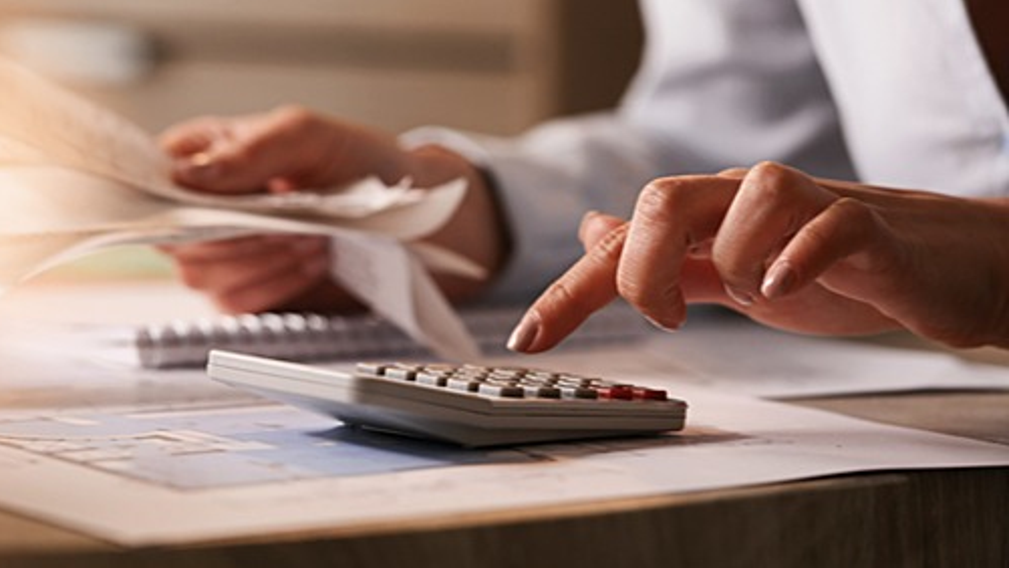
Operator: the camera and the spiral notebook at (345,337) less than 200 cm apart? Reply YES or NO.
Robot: YES.
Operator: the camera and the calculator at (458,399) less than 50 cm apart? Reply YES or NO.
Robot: NO.
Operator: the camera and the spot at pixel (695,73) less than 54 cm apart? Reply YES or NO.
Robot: NO.
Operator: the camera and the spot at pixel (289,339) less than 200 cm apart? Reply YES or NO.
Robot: YES.
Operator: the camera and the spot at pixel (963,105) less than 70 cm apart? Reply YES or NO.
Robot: NO.
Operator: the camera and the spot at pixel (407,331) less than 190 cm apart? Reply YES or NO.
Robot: YES.
